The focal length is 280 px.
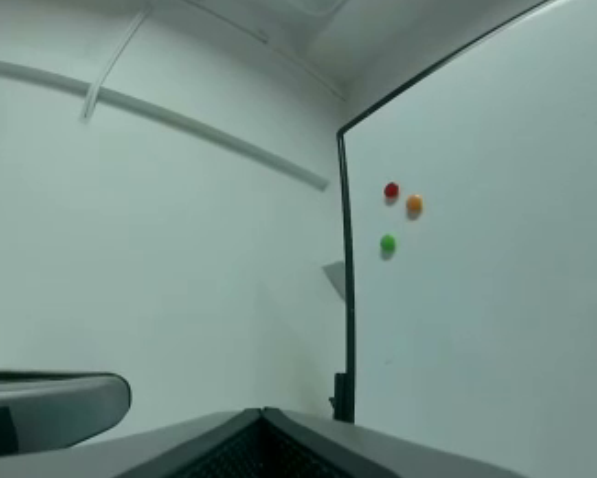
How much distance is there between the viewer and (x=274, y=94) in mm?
1493

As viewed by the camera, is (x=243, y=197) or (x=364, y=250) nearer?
(x=364, y=250)

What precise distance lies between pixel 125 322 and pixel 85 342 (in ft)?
0.463

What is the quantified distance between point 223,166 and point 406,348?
1.063 meters

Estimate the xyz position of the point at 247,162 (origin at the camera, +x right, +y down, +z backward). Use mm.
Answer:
(-237, -362, -1282)

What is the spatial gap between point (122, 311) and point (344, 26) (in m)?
1.930

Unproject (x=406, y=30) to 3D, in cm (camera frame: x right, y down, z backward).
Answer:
(68.8, -131.8, -152.0)

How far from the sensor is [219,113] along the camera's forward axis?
121.9 centimetres

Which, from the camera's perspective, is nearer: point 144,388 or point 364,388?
point 364,388

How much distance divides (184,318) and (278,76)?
57.41 inches

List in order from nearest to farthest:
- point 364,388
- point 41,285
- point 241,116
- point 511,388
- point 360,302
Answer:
point 511,388
point 364,388
point 360,302
point 41,285
point 241,116

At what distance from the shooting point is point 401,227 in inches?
18.27

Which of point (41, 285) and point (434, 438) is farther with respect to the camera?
point (41, 285)

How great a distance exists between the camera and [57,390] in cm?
7.8

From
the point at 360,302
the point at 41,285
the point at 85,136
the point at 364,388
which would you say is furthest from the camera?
the point at 85,136

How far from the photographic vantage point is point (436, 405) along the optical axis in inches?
12.60

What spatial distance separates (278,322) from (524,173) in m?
0.952

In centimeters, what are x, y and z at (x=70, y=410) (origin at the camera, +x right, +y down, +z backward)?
(-9.4, 6.9, -7.9)

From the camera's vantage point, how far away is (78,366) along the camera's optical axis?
61.9 cm

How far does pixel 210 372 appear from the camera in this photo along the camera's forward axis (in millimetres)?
852

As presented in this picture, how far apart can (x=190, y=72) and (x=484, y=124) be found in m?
1.299

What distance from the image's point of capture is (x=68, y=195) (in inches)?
30.35

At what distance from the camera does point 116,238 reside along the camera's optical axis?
0.827m
